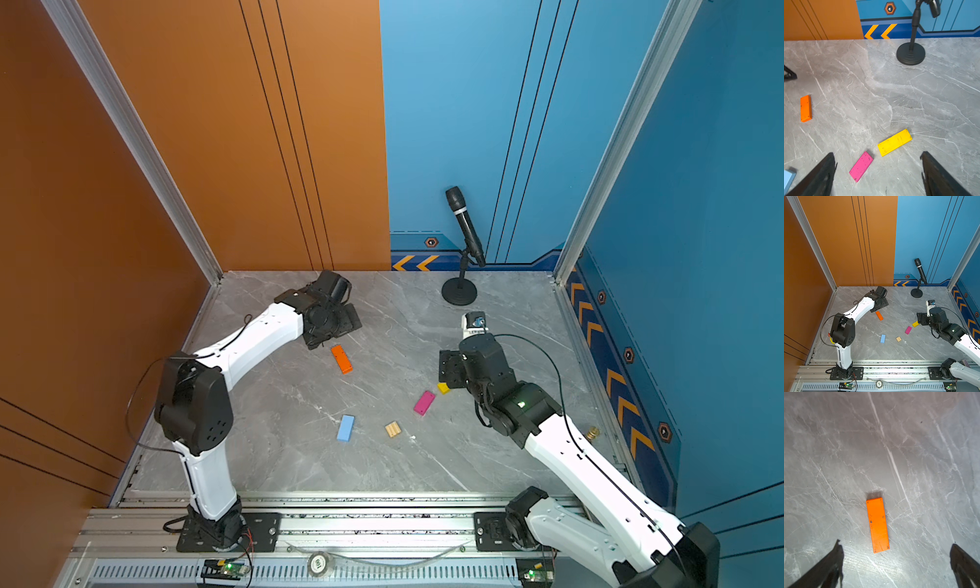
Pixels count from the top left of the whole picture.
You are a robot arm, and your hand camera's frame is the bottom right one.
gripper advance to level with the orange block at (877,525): 8.4 cm
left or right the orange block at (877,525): left
